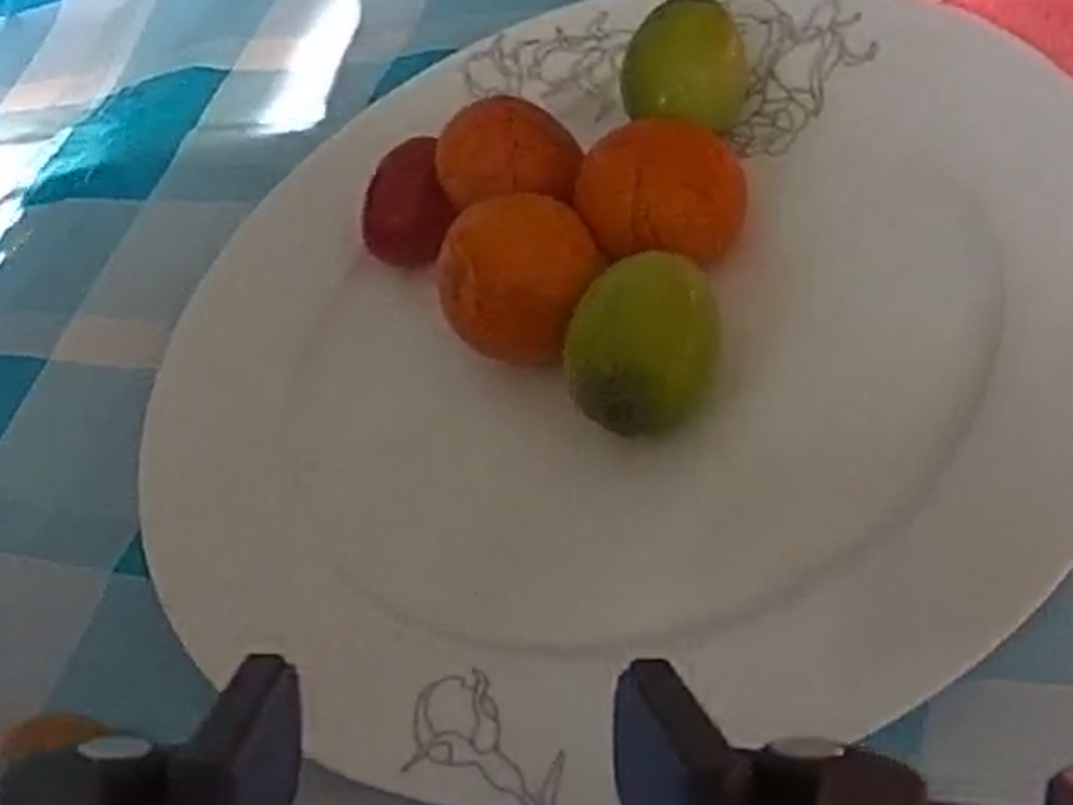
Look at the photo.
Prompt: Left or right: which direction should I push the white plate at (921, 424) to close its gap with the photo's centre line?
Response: Left.

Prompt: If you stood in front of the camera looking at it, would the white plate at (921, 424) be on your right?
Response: No.

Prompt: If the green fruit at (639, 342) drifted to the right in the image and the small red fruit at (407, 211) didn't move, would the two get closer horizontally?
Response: No.

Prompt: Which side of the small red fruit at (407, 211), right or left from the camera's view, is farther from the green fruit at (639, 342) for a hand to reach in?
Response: Left.

